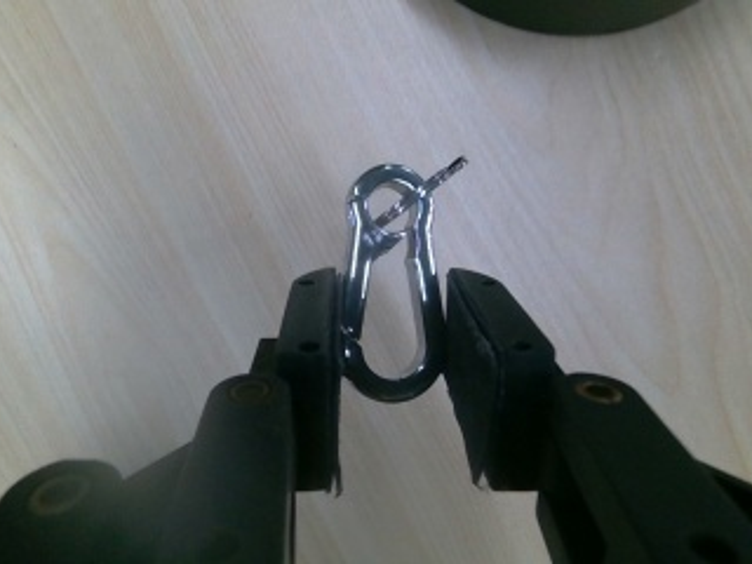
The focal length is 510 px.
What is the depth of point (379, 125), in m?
0.17
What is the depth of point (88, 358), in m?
0.18
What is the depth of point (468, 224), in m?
0.17
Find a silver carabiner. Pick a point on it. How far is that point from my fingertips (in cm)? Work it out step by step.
Where the fingertips would meet: at (387, 311), depth ≈ 11.2 cm
Silver carabiner: at (386, 388), depth ≈ 9.7 cm
Forward = object depth − fingertip depth = 9.7 − 11.2 = -1.5 cm
Right of the fingertips ≈ -0.1 cm
Down from the fingertips ≈ 1.4 cm
Straight-line distance = √(forward² + right² + down²) = √((-1.5)² + (-0.1)² + 1.4²) = 2.1 cm
